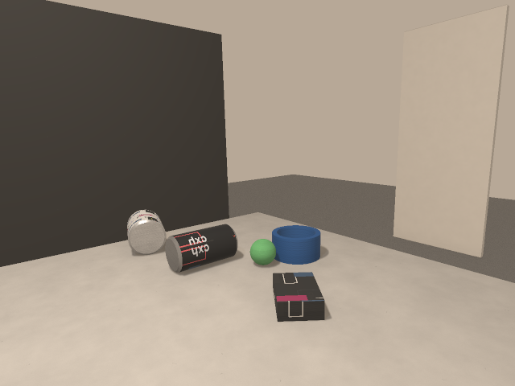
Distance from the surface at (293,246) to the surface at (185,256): 193 mm
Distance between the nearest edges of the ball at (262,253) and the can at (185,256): 28 mm
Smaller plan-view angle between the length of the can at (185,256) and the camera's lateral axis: 38°
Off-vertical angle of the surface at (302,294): 90°
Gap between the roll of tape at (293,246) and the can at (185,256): 68 mm
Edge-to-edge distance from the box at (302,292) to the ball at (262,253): 80 mm
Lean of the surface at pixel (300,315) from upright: 0°
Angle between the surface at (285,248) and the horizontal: 90°
